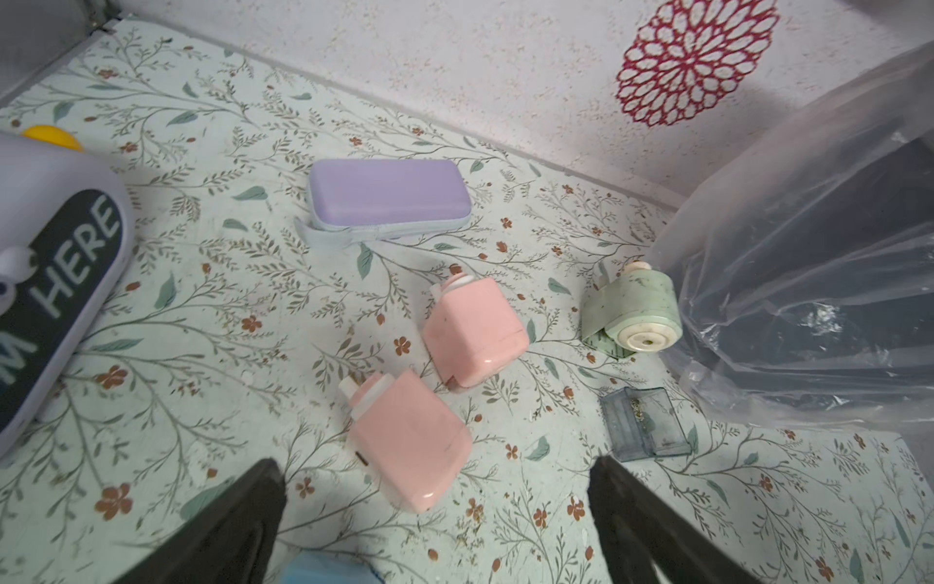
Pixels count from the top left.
- Is the pointing axis of your fingers within 4 centimetres of the clamped pink sharpener @ (475, 335)? True or false?
- False
- Along the approach vector, what's the offset from the TCP to the clamped pink sharpener @ (475, 335), in centimetres? A rough figure will do.
- Close to 13 centimetres.
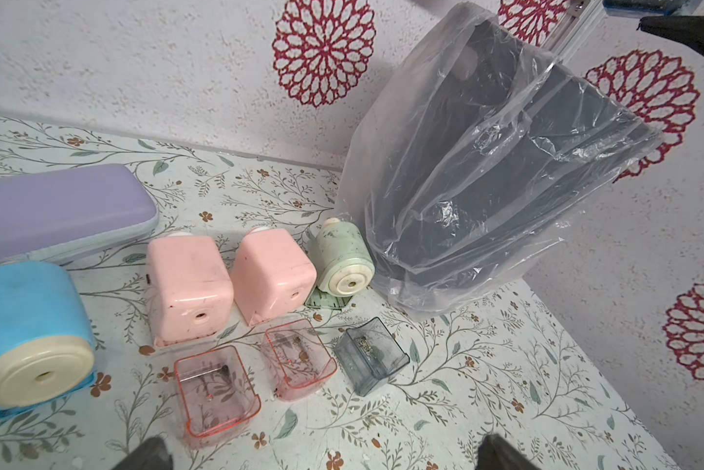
- Along the approach vector, what's the offset from the TCP to the purple case @ (54, 216), in centimetres? A rough figure will do.
- Close to 19 centimetres.
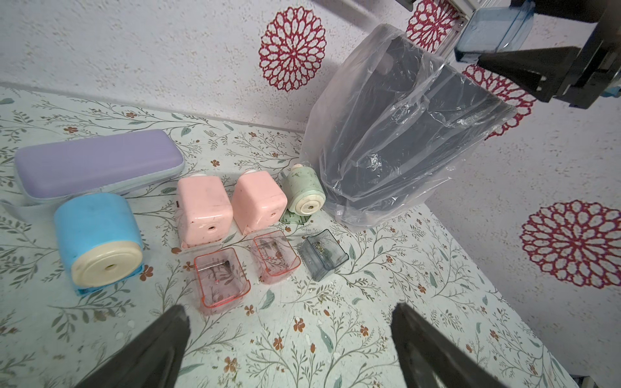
- Along the approach vector, what's the offset from the TCP to the purple case @ (117, 163), in centimetres? A rough figure will do.
- Close to 20 centimetres.
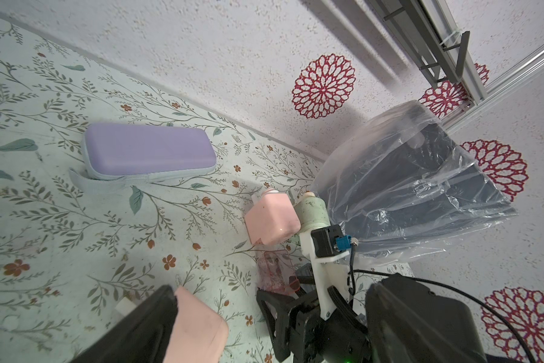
- Along the approach vector, what's the offset from the TCP to the pink pencil sharpener @ (273, 222), in centimetres? A rough figure will do.
- Close to 18 centimetres.
